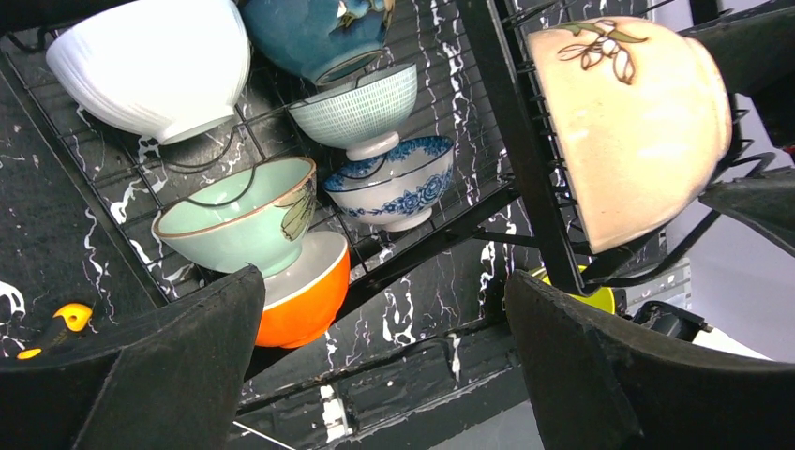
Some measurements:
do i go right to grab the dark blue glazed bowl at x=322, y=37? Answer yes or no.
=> No
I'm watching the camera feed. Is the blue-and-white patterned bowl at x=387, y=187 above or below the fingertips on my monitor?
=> Above
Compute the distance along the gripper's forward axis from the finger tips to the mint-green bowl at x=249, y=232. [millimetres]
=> 77 millimetres
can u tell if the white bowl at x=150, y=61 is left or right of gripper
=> Left
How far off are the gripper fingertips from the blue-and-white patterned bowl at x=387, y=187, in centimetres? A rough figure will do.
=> 16 centimetres
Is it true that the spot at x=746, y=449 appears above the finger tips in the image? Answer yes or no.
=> No
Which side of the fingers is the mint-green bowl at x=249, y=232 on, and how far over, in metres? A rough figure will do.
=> Left: 0.08 metres
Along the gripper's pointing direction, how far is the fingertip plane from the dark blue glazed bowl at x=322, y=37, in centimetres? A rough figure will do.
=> 20 centimetres
